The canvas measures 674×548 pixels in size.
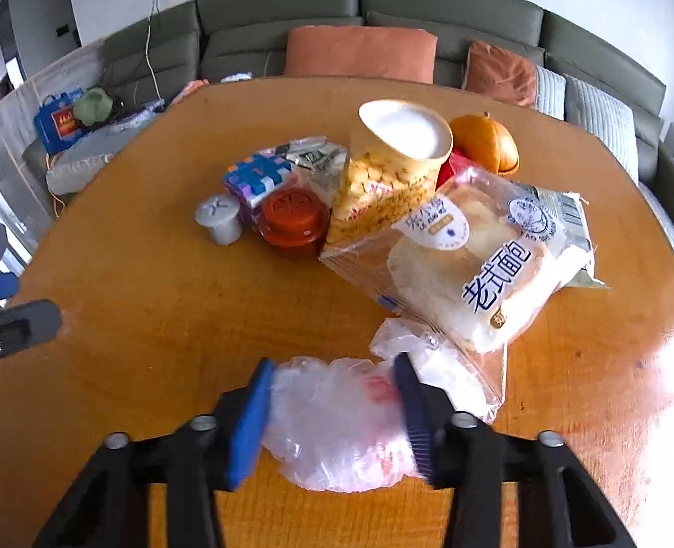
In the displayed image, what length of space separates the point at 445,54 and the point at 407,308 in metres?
1.162

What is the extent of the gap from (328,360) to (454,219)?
0.304 feet

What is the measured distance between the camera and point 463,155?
0.224 meters

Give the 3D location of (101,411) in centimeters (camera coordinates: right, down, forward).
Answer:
(-13.6, 7.7, 12.4)

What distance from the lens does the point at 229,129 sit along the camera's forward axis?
0.311 meters

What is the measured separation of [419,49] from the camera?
818mm

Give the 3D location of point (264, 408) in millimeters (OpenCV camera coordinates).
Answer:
(-25, 46, 97)

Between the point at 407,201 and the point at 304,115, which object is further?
the point at 304,115

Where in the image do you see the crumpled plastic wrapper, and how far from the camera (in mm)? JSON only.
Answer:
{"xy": [335, 425], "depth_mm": 97}

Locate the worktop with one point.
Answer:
(673,381)

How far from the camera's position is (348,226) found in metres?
0.164

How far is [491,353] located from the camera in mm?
121

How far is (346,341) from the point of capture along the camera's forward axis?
15.4 cm

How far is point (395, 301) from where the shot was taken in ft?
0.480

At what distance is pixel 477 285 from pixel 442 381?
4.3cm

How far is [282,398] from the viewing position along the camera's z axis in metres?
0.106

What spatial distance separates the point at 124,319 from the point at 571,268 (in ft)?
0.910

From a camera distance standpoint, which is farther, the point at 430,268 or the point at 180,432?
the point at 430,268

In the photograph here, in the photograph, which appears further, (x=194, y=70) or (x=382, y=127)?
(x=194, y=70)
